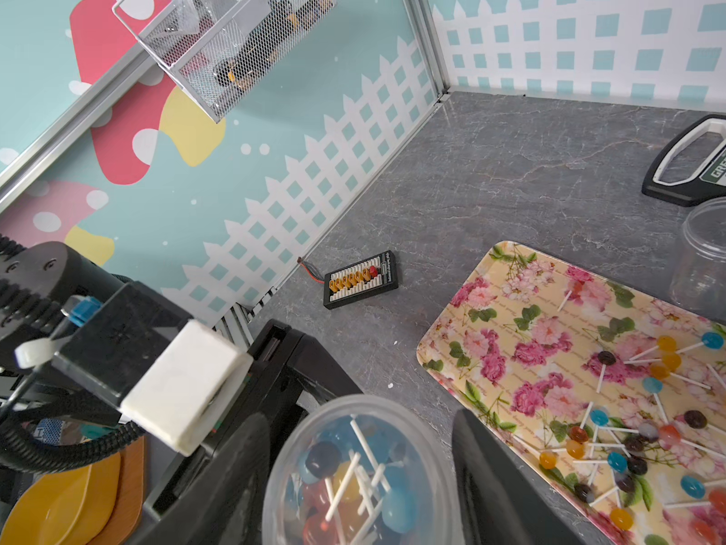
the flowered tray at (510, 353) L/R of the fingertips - right
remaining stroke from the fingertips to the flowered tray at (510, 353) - 233 mm
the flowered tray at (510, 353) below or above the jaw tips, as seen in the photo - above
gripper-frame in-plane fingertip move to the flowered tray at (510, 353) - 189 mm to the right and 174 mm down
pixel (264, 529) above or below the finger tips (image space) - below
